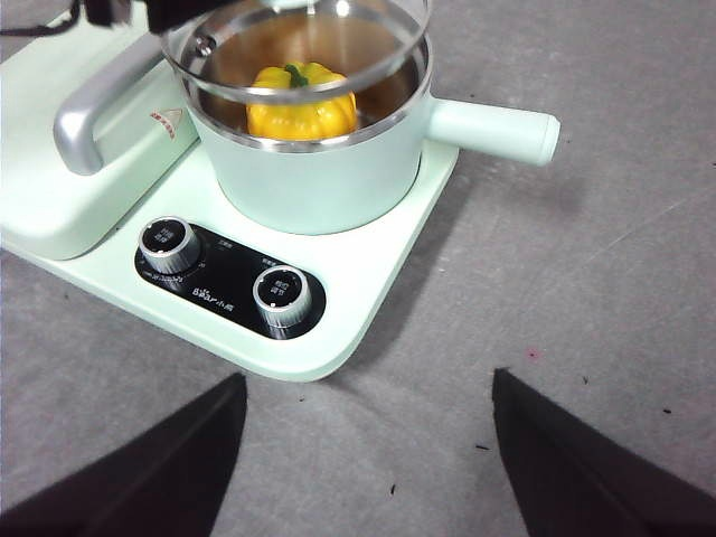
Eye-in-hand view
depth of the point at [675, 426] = 331 mm.
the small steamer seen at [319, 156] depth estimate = 283 mm.
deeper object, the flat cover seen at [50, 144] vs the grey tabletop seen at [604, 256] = The grey tabletop.
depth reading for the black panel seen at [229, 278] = 327 mm.
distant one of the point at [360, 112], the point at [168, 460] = The point at [360, 112].
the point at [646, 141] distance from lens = 470 mm.
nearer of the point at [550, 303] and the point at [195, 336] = The point at [195, 336].
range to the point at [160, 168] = 365 mm.
